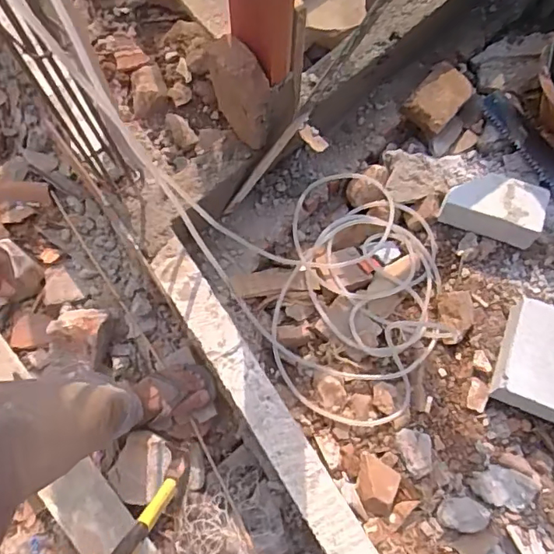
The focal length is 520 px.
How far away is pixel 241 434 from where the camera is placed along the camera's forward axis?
108.6 centimetres

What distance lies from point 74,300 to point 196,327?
47.2cm

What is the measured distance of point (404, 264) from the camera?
1102 mm

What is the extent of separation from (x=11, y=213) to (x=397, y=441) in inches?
41.80

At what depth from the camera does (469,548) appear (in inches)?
36.38

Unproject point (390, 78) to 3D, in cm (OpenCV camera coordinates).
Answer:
(26.2, -45.5, 119.8)

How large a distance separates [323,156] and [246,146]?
0.717ft

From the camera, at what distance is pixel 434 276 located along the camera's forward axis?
1096mm

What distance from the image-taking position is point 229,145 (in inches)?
40.32

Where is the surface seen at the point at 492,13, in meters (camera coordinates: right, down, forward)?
(0.502, -0.613, 1.214)

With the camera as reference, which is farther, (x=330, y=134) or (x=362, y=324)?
(x=330, y=134)

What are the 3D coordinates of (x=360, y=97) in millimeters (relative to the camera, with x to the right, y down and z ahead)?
(189, -406, 1182)

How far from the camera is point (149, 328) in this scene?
1216 millimetres

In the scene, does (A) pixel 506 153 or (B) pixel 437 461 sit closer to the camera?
(B) pixel 437 461

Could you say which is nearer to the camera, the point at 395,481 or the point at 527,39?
the point at 395,481

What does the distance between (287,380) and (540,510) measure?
0.508m

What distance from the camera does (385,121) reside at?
3.876 feet

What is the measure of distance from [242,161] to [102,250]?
0.476m

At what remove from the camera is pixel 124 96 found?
1.252 m

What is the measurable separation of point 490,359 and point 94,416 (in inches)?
29.10

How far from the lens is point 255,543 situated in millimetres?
1004
